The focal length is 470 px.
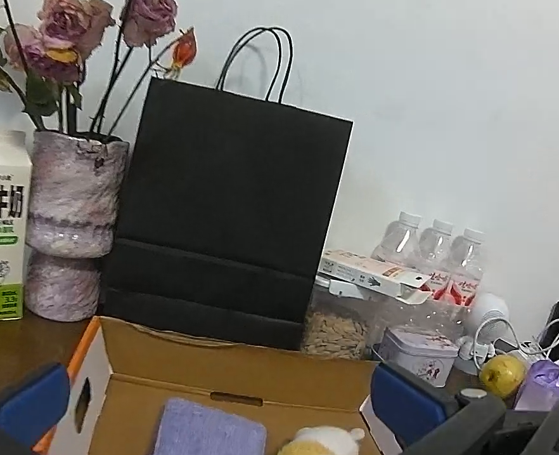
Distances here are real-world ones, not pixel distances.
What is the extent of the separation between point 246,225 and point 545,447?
517 mm

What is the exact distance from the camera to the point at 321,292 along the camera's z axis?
0.626 metres

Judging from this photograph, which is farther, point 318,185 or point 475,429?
point 318,185

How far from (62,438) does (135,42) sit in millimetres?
387

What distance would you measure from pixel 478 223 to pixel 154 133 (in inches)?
21.35

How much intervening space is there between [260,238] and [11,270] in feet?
1.025

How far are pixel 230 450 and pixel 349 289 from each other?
0.302 metres

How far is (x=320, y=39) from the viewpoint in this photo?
2.150ft

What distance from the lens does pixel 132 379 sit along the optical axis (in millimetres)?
472

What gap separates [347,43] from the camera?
66.3 centimetres

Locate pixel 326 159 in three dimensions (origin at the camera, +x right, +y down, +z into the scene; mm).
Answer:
(58, -82, 570)

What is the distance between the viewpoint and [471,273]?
0.729 m

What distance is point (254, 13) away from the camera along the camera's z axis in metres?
0.633

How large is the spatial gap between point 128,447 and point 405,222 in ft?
1.686

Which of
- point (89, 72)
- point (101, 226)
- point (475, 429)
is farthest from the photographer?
point (89, 72)

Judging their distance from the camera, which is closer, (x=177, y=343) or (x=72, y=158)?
(x=177, y=343)

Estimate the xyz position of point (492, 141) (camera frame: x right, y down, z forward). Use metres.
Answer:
(0.361, -0.145, 0.732)

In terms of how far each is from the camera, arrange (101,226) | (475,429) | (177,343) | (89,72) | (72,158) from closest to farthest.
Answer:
(475,429) → (177,343) → (72,158) → (101,226) → (89,72)

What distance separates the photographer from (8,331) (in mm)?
495

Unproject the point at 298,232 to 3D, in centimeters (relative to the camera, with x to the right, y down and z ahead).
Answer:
(2.3, 0.6, 58.6)

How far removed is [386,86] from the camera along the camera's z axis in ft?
2.249

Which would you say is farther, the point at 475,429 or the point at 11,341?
the point at 11,341

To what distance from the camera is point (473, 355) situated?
74.0 cm
